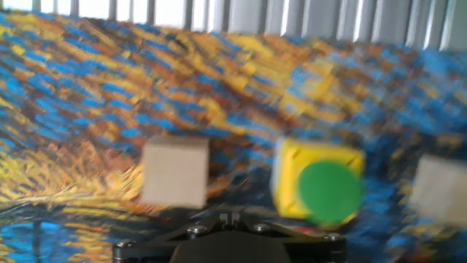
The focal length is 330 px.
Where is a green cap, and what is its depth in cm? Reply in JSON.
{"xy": [330, 187], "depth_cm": 29.3}
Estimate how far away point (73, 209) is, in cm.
37.2
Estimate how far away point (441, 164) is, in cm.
34.8
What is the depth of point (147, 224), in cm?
37.7
